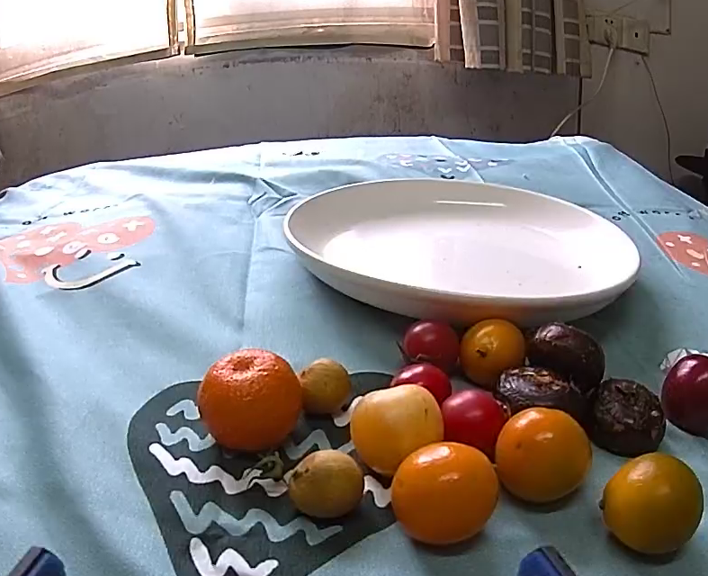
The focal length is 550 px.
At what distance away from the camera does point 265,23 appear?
1.102m

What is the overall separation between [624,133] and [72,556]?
4.725 ft

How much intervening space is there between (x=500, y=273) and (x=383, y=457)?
210 mm

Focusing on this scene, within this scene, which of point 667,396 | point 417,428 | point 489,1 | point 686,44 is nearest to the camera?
point 417,428

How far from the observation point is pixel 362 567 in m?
0.175

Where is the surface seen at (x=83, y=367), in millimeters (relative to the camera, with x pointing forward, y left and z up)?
(278, 149, -40)

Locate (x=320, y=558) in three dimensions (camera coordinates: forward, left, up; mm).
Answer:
(179, 10, -95)

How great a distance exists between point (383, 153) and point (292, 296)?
38.2cm

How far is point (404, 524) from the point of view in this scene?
0.182m

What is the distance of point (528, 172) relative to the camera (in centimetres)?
58.8

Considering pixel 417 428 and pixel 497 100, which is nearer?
pixel 417 428

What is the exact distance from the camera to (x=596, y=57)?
46.37 inches

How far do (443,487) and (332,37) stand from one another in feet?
3.682

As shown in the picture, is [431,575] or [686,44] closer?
[431,575]

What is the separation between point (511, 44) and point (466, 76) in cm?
20.4

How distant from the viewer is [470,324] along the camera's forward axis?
0.294 m

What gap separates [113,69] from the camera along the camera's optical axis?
107.4 cm

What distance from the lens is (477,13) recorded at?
3.071ft

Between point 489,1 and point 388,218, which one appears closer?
point 388,218

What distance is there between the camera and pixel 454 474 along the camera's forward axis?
0.181 metres

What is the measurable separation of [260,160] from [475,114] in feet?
2.334

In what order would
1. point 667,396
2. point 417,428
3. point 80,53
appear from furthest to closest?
1. point 80,53
2. point 667,396
3. point 417,428

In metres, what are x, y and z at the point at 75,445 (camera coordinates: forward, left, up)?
(0.223, 0.128, -0.069)
